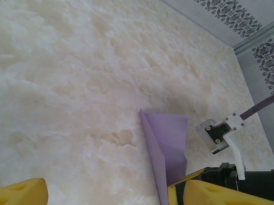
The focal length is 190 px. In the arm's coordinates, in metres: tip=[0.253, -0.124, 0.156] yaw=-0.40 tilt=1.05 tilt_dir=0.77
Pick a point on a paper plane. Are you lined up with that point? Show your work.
Paper plane: at (168, 141)
Spot straight below the gripper: (36, 202)
Error right in the image ≈ 0.209 m
Error up in the image ≈ 0.109 m
Image right, in the arm's axes = (cos(yaw), sin(yaw)) = (cos(-0.40), sin(-0.40)) = (0.921, -0.389)
Image up, in the arm's axes = (-sin(yaw), cos(yaw)) = (0.389, 0.921)
Move = error right * image right + error up * image up = 0.209 * (0.921, -0.389) + 0.109 * (0.389, 0.921) = (0.235, 0.019) m
New position = tip + move = (0.253, -0.124) + (0.235, 0.019) = (0.488, -0.105) m
Distance to move = sqrt(0.235^2 + 0.019^2) = 0.236 m
Lined up (within 0.02 m)? 0.236 >= 0.02, so no
